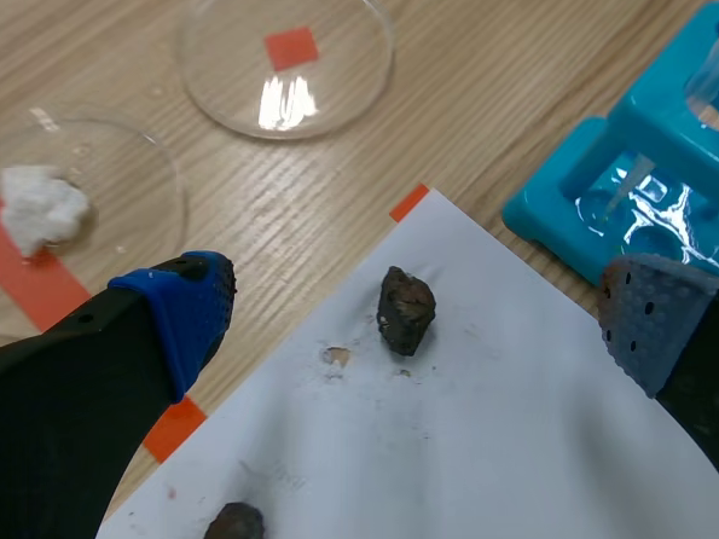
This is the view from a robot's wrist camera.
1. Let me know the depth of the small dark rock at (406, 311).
around 6 inches
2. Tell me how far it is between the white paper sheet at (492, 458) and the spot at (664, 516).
around 2 inches
